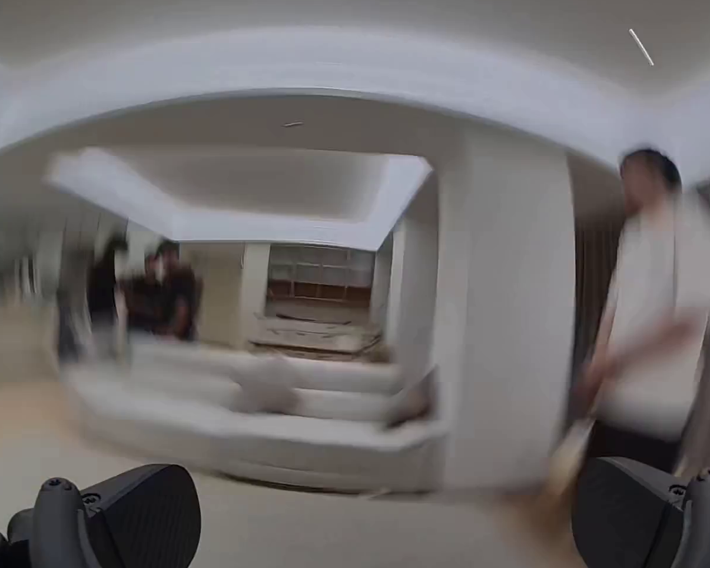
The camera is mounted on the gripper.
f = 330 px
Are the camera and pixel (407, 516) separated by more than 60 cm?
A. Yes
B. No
A
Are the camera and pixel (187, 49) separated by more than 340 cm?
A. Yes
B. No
B
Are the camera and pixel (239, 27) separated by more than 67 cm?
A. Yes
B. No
A
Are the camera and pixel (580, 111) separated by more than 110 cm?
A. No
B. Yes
B
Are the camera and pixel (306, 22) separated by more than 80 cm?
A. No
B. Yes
B
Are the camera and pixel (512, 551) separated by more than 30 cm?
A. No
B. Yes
B
